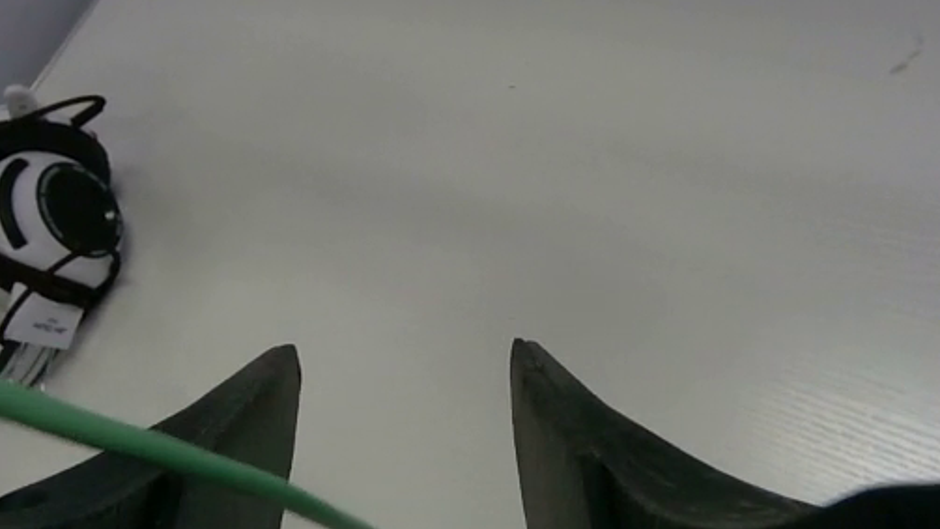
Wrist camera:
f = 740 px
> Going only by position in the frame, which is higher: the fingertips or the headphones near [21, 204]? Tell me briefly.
The headphones near [21, 204] is higher in the frame.
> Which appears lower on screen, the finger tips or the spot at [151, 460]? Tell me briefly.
In the photo, the spot at [151, 460] appears lower than the finger tips.
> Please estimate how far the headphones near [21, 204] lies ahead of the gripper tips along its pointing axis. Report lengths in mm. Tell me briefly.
To be level with the headphones near [21, 204], the gripper must still advance 228 millimetres.
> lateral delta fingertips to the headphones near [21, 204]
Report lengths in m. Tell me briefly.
Laterally, the headphones near [21, 204] lies away from the gripper tips by 0.236 metres left.
